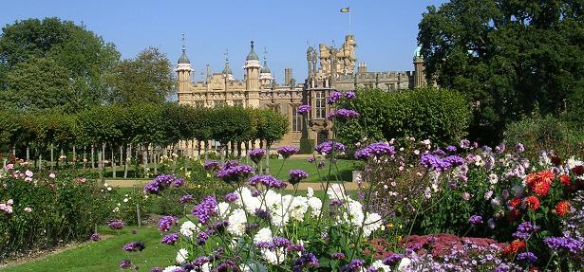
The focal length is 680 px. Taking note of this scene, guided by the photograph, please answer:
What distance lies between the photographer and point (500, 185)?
8555 mm

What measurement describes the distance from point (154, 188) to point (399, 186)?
7095 millimetres

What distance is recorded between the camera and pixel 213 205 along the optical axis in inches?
197

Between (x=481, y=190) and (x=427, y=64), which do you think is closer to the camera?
(x=481, y=190)

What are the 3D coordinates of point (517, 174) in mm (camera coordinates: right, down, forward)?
(2646, 458, 7996)

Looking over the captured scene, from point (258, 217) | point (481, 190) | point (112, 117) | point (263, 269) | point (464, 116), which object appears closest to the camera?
point (263, 269)

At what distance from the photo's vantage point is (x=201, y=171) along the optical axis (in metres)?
17.1

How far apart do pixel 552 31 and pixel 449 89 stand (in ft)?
17.0

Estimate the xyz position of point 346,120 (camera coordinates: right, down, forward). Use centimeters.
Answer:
(37, -10, 460)

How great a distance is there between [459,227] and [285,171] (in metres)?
23.5

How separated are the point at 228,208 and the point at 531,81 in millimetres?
28692

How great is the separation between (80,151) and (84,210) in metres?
34.7

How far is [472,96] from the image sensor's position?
102 feet

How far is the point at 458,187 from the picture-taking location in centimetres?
898

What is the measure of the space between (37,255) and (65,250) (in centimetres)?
53

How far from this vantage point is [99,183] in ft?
50.4

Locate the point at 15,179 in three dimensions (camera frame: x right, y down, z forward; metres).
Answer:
(-4.49, 0.71, 11.05)

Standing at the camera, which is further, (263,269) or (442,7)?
(442,7)

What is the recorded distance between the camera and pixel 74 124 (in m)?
35.2

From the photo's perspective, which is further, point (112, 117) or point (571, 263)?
point (112, 117)

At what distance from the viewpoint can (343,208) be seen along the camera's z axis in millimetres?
6645

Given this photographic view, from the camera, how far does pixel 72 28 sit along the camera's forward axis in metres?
56.9

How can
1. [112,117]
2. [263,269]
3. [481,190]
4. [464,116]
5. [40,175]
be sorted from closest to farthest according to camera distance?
[263,269], [481,190], [40,175], [464,116], [112,117]
